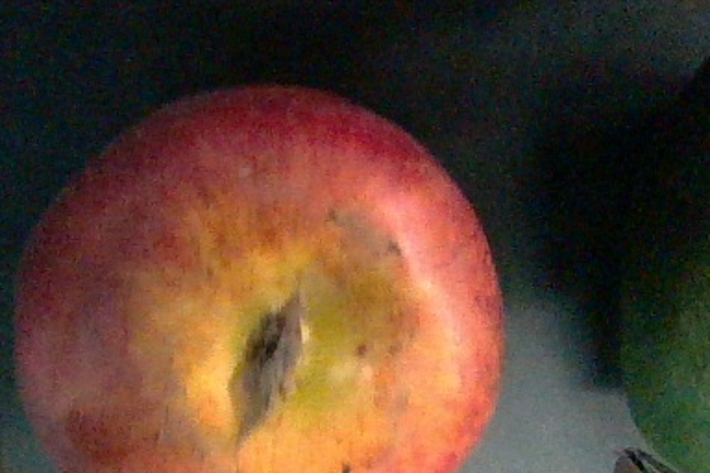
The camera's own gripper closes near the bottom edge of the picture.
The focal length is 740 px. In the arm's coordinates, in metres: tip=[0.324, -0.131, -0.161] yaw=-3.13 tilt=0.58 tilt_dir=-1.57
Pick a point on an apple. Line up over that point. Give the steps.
Apple: at (259, 324)
Spot straight below the gripper: (304, 471)
Error right in the image ≈ -0.007 m
Error up in the image ≈ 0.019 m
Image right, in the arm's axes = (cos(yaw), sin(yaw)) = (cos(-3.13), sin(-3.13)) = (-1.000, -0.012)
Image up, in the arm's axes = (-sin(yaw), cos(yaw)) = (0.012, -1.000)
Move = error right × image right + error up × image up = -0.007 × (-1.000, -0.012) + 0.019 × (0.012, -1.000) = (0.007, -0.019) m
Goal = tip + move = (0.324, -0.131) + (0.007, -0.019) = (0.331, -0.150) m
Length of the move = √(0.007² + (-0.019)²) = 0.02025 m
Lined up already (within 0.02 m)? 0.02025 ≥ 0.02, so no
